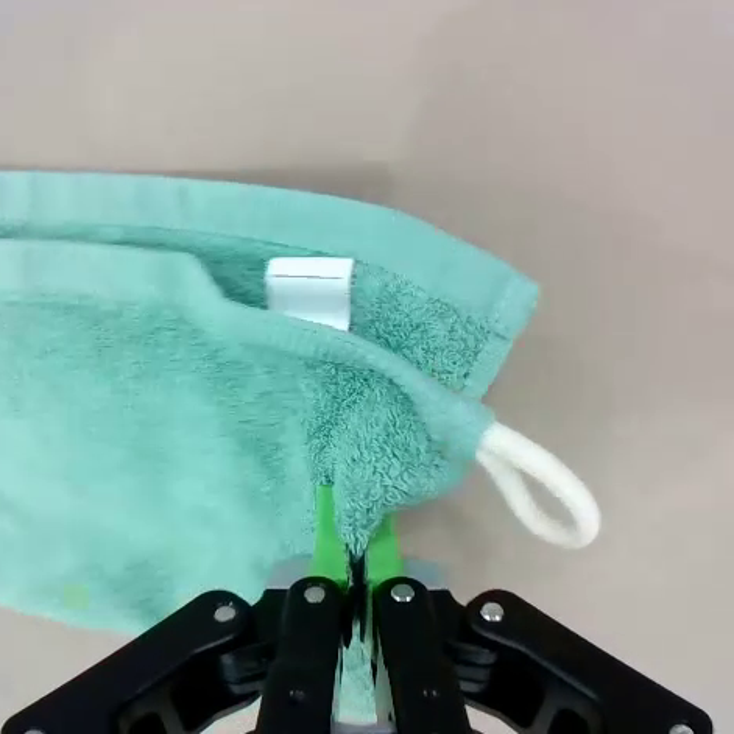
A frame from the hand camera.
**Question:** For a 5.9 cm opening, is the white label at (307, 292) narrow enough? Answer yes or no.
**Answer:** yes

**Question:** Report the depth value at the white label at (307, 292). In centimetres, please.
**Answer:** 16 cm

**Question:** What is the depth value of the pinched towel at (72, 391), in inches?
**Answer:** 7 in

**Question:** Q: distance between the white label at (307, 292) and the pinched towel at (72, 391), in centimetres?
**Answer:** 9 cm

